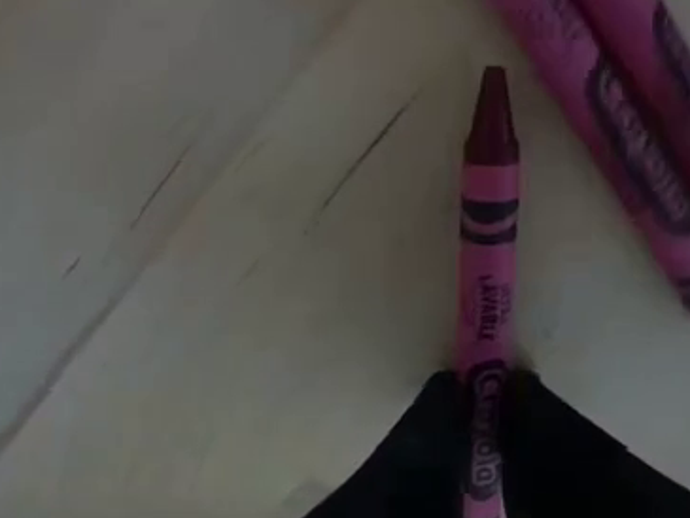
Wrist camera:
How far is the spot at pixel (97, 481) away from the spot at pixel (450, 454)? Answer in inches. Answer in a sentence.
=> In the real scene, the spot at pixel (97, 481) and the spot at pixel (450, 454) are separated by 2.6 in, point to point.
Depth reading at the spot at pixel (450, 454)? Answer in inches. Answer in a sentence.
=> The depth at the spot at pixel (450, 454) is 2.8 in.
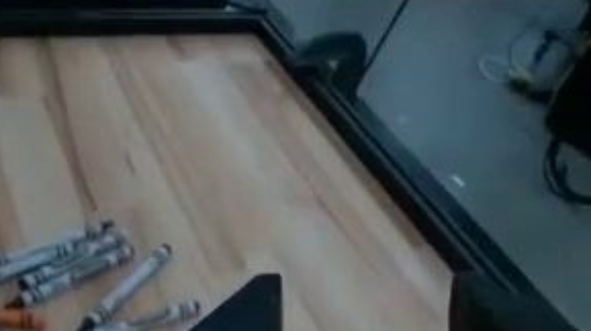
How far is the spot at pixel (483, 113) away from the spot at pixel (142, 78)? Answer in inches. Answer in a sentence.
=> In the real scene, the spot at pixel (483, 113) and the spot at pixel (142, 78) are separated by 83.4 in, point to point.
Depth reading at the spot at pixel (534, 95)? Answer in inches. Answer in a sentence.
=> The depth at the spot at pixel (534, 95) is 108.8 in.
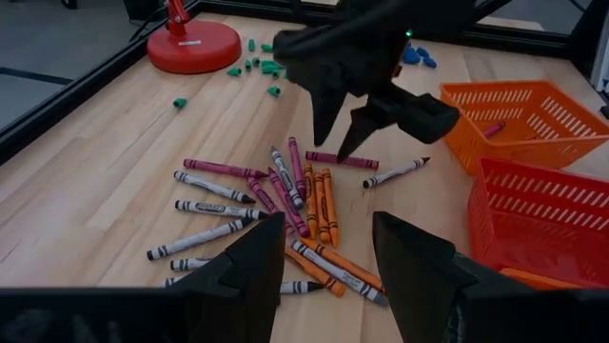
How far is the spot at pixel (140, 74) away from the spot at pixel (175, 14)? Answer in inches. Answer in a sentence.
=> In the real scene, the spot at pixel (140, 74) and the spot at pixel (175, 14) are separated by 4.1 in, point to point.
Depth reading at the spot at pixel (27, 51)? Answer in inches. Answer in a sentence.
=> The depth at the spot at pixel (27, 51) is 85.3 in.
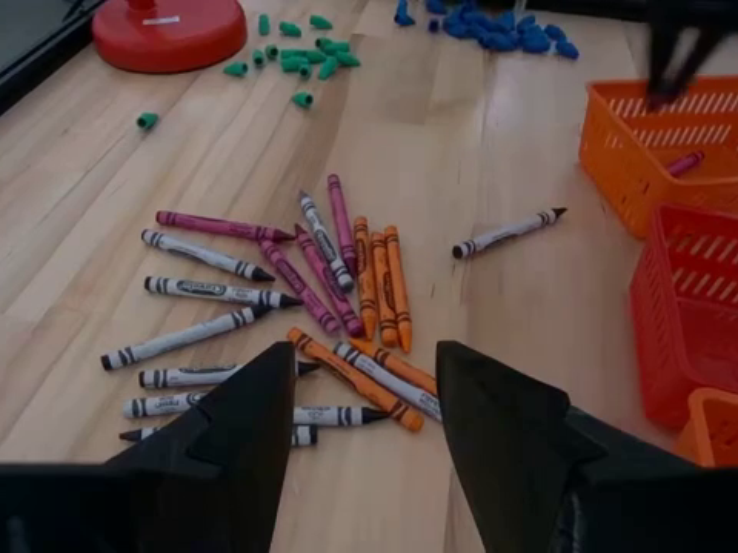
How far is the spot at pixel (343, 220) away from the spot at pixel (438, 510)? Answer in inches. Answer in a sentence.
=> In the real scene, the spot at pixel (343, 220) and the spot at pixel (438, 510) are separated by 7.1 in, point to point.
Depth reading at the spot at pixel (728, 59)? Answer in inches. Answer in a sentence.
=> The depth at the spot at pixel (728, 59) is 20.8 in.
